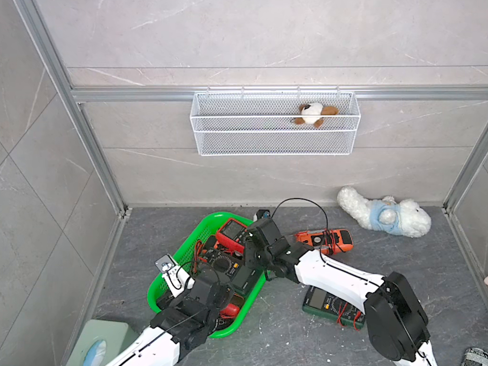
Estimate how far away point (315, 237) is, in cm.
108.7
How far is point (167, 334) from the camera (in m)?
0.560
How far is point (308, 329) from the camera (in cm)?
93.7
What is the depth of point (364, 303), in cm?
56.6
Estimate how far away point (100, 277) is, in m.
1.104
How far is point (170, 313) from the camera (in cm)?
60.0
